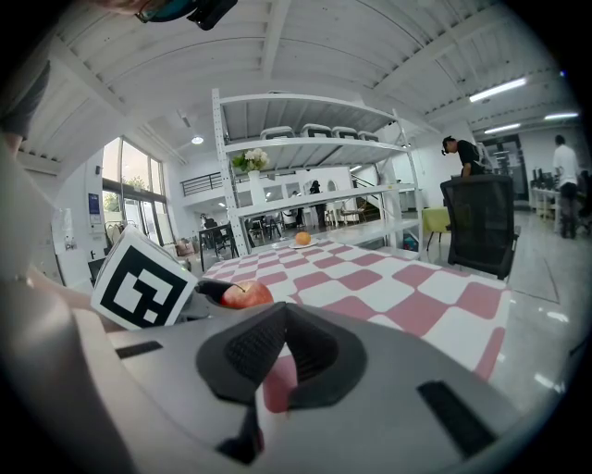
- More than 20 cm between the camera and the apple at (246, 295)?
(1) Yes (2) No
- (2) No
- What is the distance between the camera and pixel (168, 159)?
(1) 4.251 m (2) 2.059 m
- (1) 4.251 m
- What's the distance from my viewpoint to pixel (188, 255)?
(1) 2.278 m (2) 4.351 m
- (2) 4.351 m
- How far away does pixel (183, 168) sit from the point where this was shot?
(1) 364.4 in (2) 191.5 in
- (2) 191.5 in
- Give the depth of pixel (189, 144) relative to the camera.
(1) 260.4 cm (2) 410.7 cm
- (2) 410.7 cm
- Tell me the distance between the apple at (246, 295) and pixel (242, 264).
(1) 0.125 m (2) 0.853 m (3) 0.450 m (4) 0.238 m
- (3) 0.450 m
